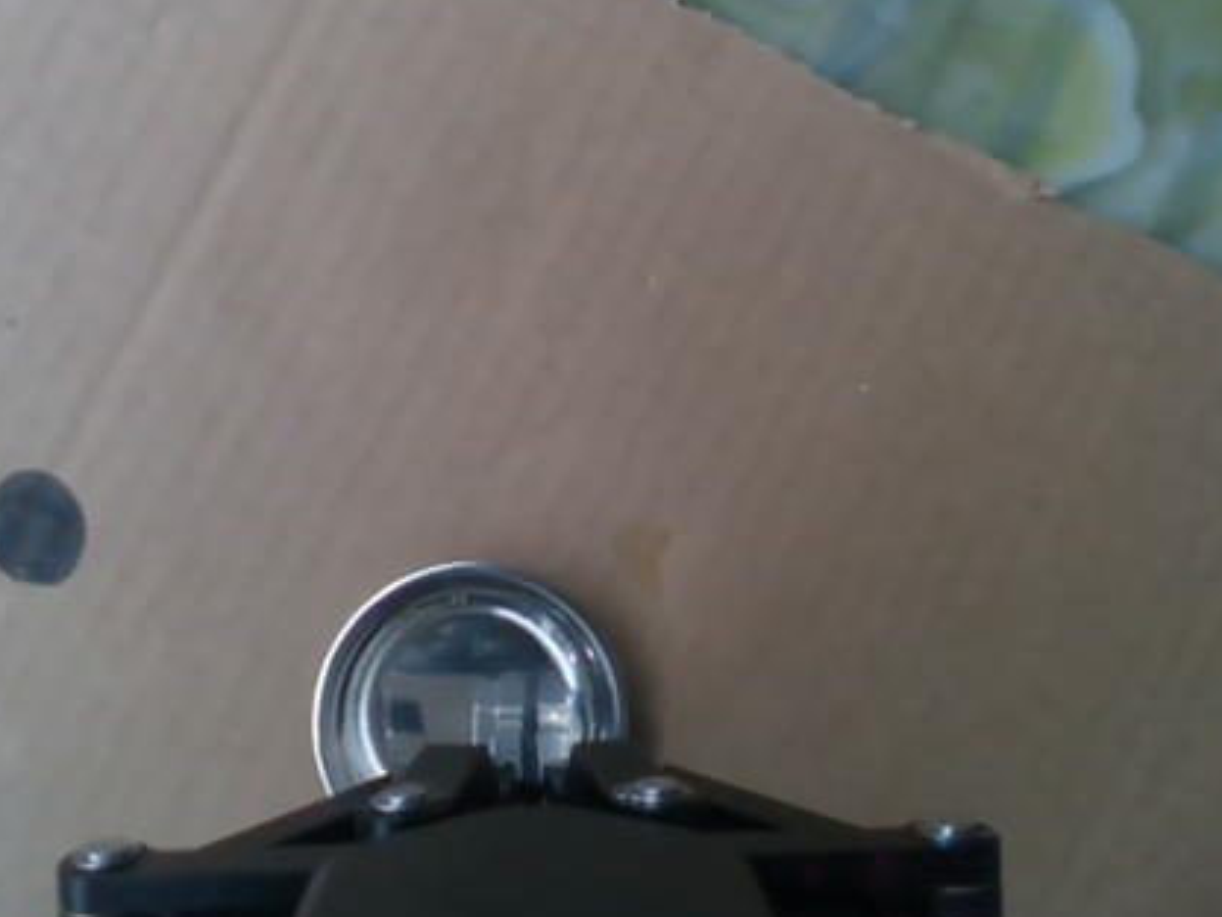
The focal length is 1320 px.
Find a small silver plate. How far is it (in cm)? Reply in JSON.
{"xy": [471, 659], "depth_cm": 26.4}
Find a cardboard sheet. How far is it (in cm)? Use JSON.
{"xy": [257, 210], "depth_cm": 27.8}
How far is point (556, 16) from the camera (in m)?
0.282
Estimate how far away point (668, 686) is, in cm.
27.9
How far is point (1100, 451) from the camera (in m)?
0.284
